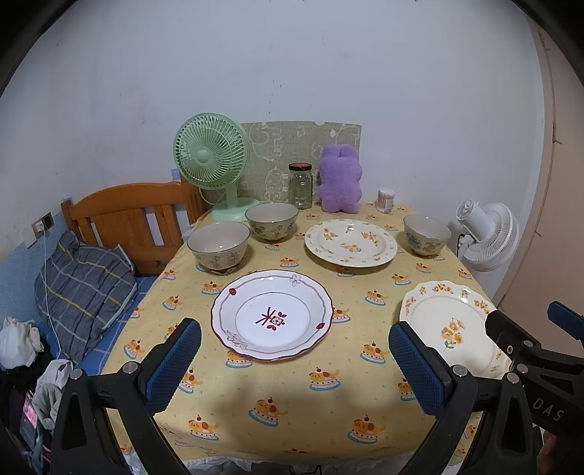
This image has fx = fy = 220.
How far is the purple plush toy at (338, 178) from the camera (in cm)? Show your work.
Physical span ~ 12.4 cm
Edges: (320, 178), (360, 178)
Span in pixels = 360 - 320 = 40 px
Distance = focal length * physical span / span in pixels = 220 * 12.4 / 40 = 68.2 cm
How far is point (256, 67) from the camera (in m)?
0.529
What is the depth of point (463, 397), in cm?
4.8
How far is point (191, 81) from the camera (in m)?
0.539
